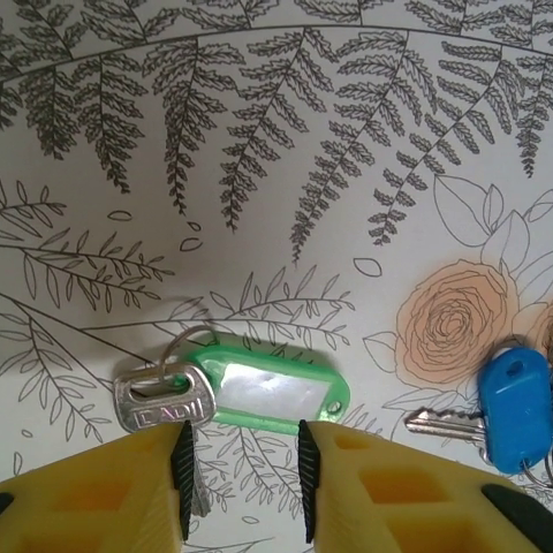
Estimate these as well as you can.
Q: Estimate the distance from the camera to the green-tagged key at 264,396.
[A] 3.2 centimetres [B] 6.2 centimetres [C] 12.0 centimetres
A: [C]
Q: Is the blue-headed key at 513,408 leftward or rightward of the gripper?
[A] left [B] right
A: [B]
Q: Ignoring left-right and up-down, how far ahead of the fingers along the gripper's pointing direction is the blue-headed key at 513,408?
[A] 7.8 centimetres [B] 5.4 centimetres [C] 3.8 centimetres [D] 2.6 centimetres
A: [C]
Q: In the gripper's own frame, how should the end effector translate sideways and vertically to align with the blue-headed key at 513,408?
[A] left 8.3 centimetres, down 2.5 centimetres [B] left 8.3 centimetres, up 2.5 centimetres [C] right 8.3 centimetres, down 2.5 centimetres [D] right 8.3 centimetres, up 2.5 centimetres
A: [C]
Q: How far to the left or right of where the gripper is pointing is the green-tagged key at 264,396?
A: Right 0.5 centimetres.
